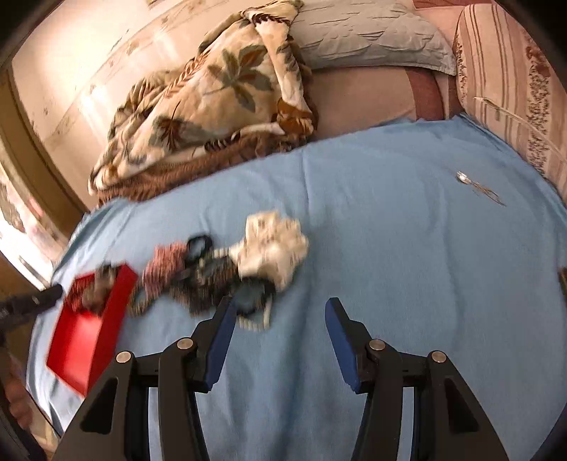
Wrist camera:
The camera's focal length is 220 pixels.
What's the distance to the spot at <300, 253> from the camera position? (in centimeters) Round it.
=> Approx. 21 cm
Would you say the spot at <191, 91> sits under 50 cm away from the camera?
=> Yes
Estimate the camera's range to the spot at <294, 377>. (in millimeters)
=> Approx. 155 mm
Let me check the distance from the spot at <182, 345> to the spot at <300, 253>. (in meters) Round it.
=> Approx. 0.16 m
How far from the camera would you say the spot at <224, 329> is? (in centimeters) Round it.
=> Approx. 9 cm
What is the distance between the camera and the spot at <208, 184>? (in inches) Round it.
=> Approx. 17 in
